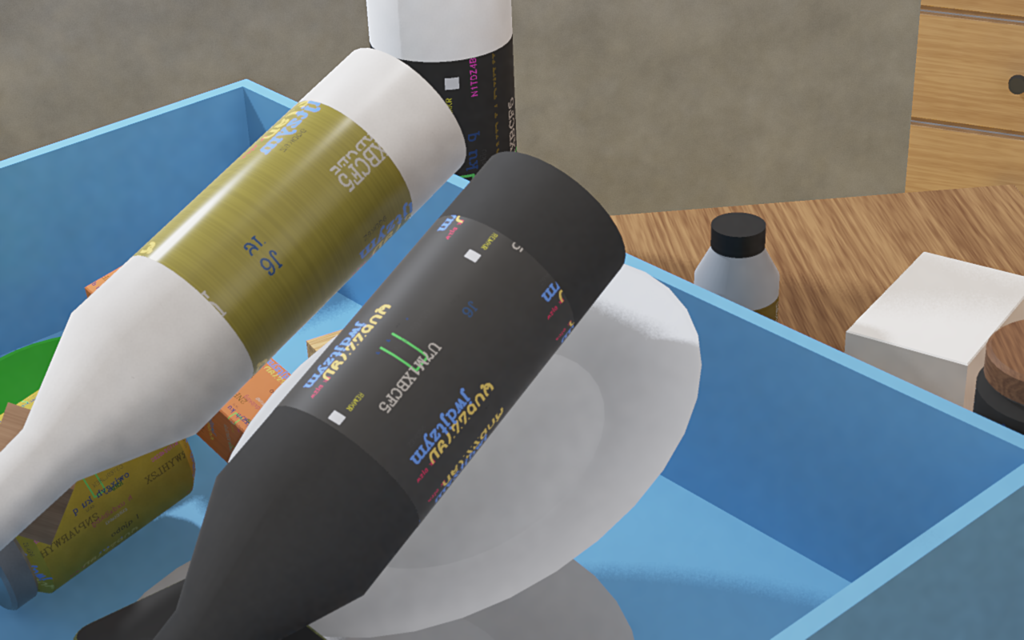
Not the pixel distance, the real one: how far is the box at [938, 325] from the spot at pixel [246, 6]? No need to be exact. Around 653 mm.
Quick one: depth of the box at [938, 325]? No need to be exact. Around 960 mm.
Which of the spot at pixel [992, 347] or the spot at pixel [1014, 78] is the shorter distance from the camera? The spot at pixel [992, 347].
